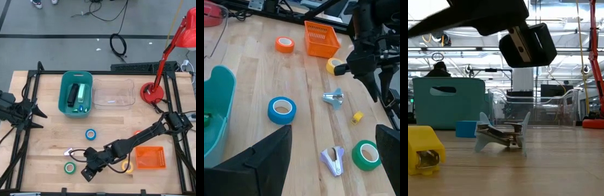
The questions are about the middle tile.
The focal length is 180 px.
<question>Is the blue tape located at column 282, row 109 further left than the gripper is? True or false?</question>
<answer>True.</answer>
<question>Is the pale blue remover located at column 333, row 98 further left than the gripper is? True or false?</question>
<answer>False.</answer>
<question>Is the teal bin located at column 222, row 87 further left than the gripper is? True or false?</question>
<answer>True.</answer>
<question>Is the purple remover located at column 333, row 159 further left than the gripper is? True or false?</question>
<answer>False.</answer>
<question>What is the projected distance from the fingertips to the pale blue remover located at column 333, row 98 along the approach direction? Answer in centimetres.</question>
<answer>34.7 centimetres.</answer>
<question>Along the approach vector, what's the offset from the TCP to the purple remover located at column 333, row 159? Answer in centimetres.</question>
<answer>19.5 centimetres.</answer>
